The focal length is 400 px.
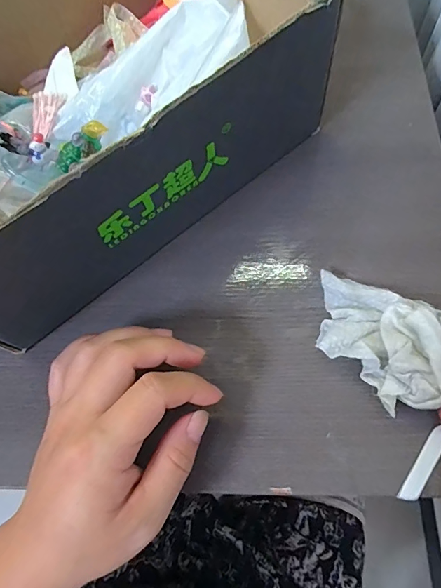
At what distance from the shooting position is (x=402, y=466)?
221mm

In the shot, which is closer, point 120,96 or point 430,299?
point 430,299

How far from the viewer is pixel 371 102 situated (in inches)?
12.63

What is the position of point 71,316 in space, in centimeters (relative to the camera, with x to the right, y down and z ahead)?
(-10.4, 1.5, 27.7)

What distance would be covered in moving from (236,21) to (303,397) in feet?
0.722

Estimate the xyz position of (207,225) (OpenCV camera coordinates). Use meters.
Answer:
(-0.009, -0.050, 0.289)

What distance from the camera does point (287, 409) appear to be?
23.9cm

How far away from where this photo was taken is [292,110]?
257 millimetres

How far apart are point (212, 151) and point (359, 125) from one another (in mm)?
142

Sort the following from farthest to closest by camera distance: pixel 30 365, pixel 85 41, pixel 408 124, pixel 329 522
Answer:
pixel 329 522 → pixel 85 41 → pixel 408 124 → pixel 30 365

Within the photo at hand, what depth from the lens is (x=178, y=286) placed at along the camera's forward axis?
277 mm

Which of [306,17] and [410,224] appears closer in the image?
[306,17]

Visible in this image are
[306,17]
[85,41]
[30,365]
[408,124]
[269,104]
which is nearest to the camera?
[306,17]

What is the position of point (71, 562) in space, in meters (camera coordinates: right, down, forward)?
(-0.068, 0.122, 0.182)

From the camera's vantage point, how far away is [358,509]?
0.430 meters

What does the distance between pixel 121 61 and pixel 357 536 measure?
0.488m

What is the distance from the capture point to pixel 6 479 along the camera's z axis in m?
0.243

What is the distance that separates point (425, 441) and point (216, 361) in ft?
0.425

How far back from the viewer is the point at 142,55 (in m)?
0.279

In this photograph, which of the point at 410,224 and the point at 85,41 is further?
the point at 85,41

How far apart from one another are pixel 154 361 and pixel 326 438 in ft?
0.362

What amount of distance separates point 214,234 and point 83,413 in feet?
0.489

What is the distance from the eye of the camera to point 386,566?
0.877 metres
